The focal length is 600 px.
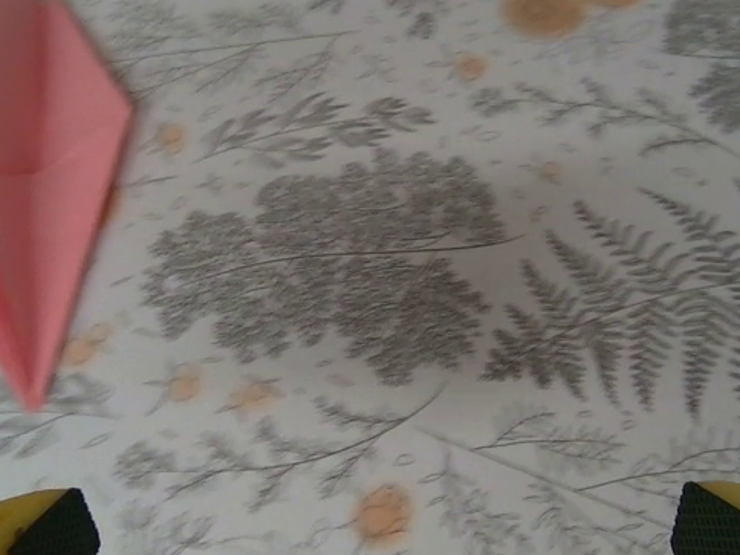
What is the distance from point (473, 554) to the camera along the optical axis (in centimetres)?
21.2

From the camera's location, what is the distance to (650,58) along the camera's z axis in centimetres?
28.7

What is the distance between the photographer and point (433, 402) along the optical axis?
0.762 ft

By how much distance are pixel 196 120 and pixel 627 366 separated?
0.220 metres

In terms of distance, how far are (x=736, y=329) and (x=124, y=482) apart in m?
0.249

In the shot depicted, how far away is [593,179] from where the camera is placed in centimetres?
26.5

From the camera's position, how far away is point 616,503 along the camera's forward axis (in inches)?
8.49

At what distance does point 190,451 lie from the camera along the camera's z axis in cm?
22.9

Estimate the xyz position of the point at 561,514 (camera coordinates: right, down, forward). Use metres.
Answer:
(0.070, 0.087, 0.215)

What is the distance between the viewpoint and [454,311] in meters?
0.245

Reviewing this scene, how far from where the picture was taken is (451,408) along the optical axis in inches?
9.09

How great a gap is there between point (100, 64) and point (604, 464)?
284 mm

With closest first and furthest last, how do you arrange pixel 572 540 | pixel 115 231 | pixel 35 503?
1. pixel 35 503
2. pixel 572 540
3. pixel 115 231

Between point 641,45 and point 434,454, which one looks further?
point 641,45

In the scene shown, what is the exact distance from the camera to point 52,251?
254 millimetres

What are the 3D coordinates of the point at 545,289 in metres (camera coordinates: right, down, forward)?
(0.073, 0.005, 0.247)

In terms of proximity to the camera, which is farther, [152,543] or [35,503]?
[152,543]

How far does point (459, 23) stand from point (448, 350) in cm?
16.8

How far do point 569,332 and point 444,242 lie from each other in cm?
6.4

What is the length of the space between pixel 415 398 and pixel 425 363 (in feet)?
0.048

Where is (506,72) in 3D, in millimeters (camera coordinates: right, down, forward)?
(66, -99, 287)

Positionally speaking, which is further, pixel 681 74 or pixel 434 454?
pixel 681 74

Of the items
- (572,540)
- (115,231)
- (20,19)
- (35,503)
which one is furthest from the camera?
(20,19)
